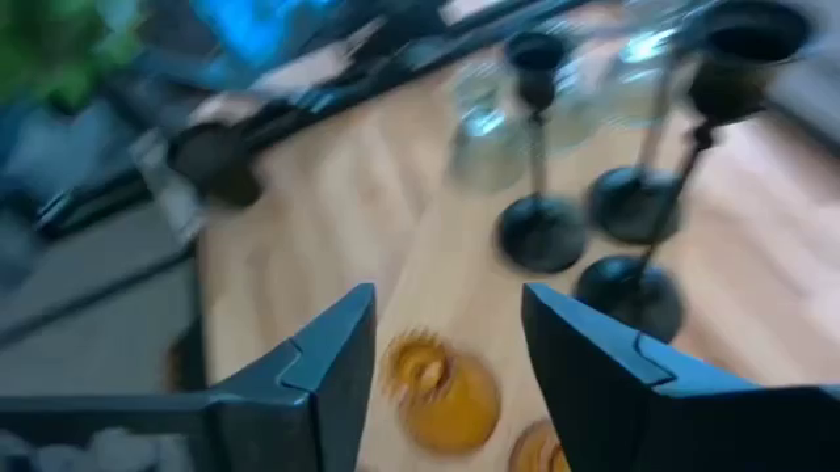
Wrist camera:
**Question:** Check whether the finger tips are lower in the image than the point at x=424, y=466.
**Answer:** no

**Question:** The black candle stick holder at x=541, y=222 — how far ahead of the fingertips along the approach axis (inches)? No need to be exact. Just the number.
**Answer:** 8

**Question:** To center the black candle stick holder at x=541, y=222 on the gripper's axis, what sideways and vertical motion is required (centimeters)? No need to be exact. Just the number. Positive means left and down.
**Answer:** (-8, 4)

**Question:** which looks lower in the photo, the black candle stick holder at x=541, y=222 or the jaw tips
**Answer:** the jaw tips

